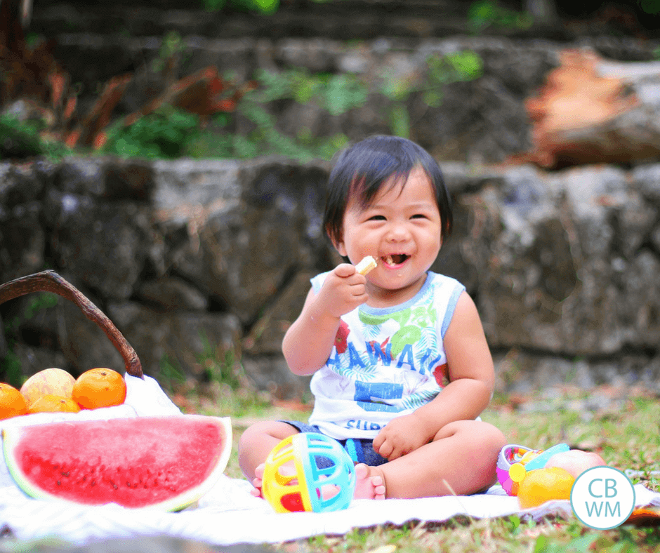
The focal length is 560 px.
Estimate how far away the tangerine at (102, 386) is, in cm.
178.3
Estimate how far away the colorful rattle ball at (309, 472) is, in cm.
141.1
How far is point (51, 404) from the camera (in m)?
1.76
